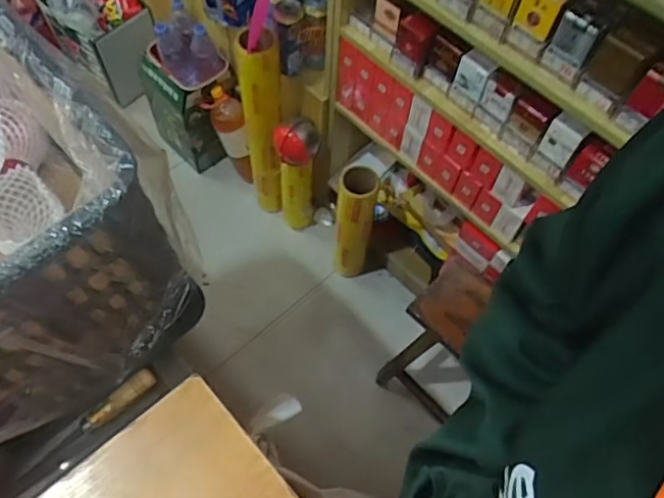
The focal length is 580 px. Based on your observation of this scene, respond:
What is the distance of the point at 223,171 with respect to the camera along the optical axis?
173.4 cm

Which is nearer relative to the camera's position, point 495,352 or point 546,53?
point 495,352

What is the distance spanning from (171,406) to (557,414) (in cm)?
38.2

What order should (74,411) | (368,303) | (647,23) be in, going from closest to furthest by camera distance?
1. (74,411)
2. (647,23)
3. (368,303)

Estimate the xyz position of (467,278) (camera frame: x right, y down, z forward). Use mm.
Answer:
(282, 61, 1205)

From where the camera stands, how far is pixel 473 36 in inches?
36.30

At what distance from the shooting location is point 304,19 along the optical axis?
47.29 inches

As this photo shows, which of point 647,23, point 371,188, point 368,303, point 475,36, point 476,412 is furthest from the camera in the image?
point 368,303

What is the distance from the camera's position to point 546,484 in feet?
1.017

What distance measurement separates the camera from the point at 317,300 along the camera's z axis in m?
1.546

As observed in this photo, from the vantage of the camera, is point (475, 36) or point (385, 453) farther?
point (385, 453)

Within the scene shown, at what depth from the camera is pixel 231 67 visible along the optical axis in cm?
144.7

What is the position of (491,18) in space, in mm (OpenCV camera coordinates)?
(238, -344, 872)

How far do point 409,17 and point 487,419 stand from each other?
0.789 m

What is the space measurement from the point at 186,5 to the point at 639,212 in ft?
4.326

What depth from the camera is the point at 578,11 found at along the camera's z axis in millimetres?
789

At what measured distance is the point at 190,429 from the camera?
21.84 inches

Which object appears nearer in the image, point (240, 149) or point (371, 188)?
point (371, 188)

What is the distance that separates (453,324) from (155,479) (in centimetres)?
72.1

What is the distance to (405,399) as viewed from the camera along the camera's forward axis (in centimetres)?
145.8

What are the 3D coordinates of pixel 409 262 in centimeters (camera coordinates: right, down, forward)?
(21.2, 3.8, 158.1)

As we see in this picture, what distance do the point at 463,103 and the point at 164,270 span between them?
0.663 m

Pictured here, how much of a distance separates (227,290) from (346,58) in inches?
28.76
